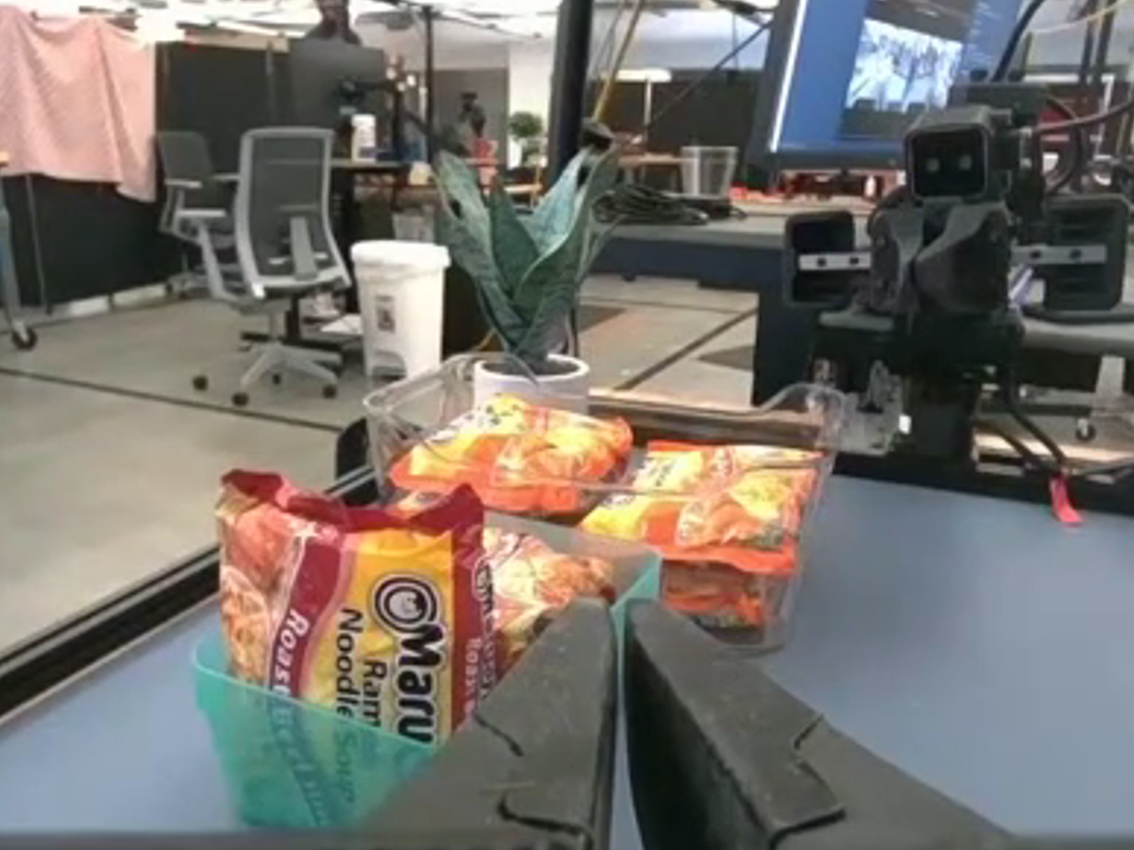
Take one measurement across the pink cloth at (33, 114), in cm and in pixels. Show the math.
True span ~ 81.0 cm
Edges: (26, 170), (46, 19)
Span in pixels = sqrt((46 - 26)**2 + (170 - 19)**2) = 152 px
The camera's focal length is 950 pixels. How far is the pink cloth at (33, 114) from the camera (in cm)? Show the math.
Depth = focal length * true span / span in pixels = 950 * 81.0 / 152 = 506.2 cm
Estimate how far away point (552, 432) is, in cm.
57.3
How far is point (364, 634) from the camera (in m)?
0.31
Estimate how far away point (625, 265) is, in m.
1.19
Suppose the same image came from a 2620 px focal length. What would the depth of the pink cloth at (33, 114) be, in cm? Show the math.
Depth = focal length * true span / span in pixels = 2620 * 81.0 / 152 = 1396.2 cm
